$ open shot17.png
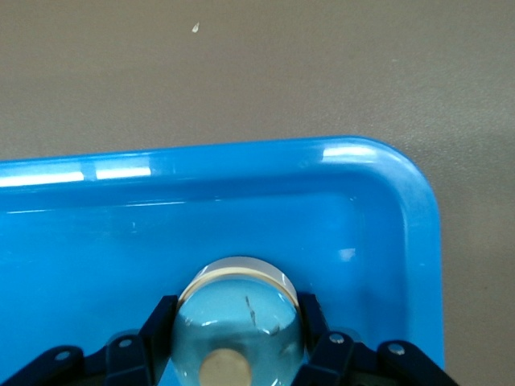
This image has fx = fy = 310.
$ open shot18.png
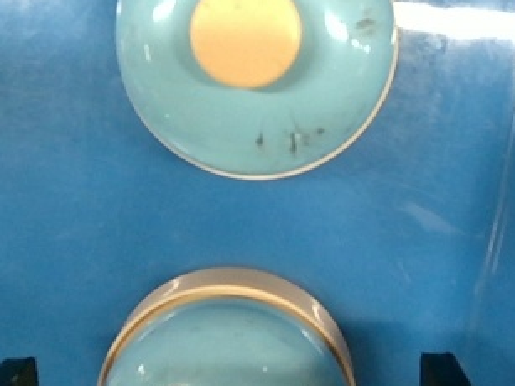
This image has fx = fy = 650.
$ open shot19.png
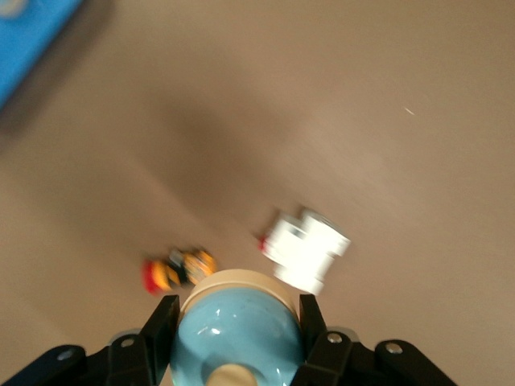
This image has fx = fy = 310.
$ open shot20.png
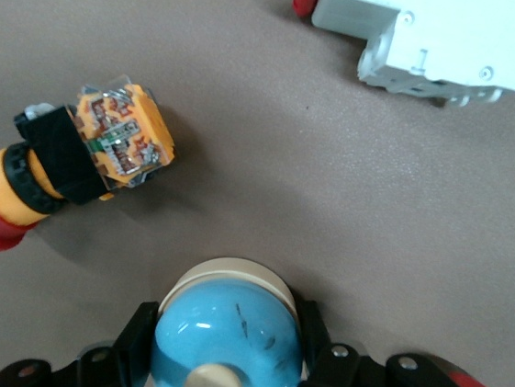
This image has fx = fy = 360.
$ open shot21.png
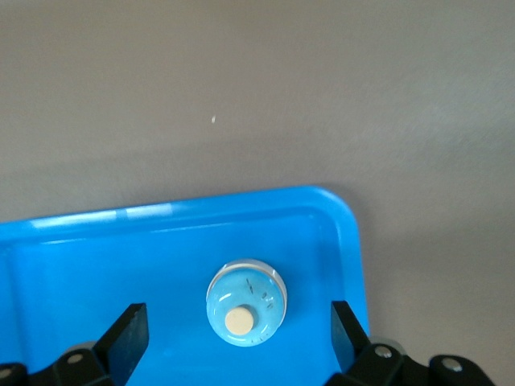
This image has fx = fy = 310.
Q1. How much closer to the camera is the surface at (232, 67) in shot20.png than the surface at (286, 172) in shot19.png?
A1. 0.205 m

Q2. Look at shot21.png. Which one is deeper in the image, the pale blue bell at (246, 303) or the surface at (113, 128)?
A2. the surface at (113, 128)

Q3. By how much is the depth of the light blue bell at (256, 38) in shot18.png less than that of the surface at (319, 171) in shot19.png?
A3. 0.228 m

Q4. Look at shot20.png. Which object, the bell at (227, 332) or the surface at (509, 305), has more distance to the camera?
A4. the surface at (509, 305)

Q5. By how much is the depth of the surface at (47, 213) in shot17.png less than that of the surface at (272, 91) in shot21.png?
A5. 0.084 m

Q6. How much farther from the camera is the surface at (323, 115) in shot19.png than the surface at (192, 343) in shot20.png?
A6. 0.209 m

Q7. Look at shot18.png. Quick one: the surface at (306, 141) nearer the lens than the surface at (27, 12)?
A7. yes

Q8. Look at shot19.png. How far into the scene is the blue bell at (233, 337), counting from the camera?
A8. 0.122 m

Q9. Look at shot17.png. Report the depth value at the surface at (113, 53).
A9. 0.159 m

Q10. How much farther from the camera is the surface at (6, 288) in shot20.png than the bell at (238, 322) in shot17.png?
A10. 0.037 m

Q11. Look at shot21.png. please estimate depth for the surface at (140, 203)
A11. 0.265 m

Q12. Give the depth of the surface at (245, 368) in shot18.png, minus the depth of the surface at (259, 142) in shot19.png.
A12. -0.199 m

